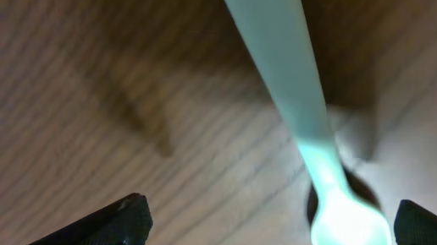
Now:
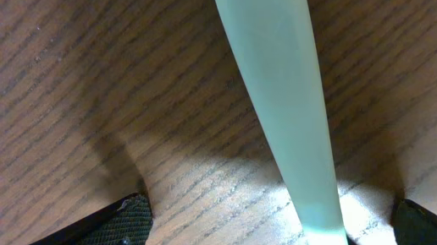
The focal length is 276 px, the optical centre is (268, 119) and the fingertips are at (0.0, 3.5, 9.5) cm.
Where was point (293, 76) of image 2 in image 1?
[281, 19]
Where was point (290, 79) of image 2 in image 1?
[279, 23]
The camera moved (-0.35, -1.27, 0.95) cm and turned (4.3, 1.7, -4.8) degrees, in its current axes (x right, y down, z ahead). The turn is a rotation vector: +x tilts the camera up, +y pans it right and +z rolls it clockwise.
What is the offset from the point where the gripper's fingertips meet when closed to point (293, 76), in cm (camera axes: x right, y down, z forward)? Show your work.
In image 1: (281, 19)
Lens distortion: small
Without the rotation = (281, 19) rotated by (-4.3, -1.7, 4.8) degrees = (280, 43)
Shift in y = 43 - 76 = -33 px
Pixels from centre = 43 - 119 = -76 px
Depth = (focal length * move down - pixels from centre * move ahead) / shift = (276 * (-1.27) - (-76) * 0.95) / (-33) = (-350.52 - (-72.2)) / (-33) = -278.32 / (-33) = 8.4 cm
Right of the camera = (x - centre x) * depth / focal length = (293 - 268) * 8.4 / 276 = 0.8 cm
Down from the camera = (y - centre y) * depth / focal length = (76 - 119) * 8.4 / 276 = -1.3 cm
From the fingertips = (right, down, depth) - fingertips = (0.8, -1.3, 8.4) - (0.0, 3.5, 9.5) = (0.8, -4.8, -1.1) cm
Between the fingers? no
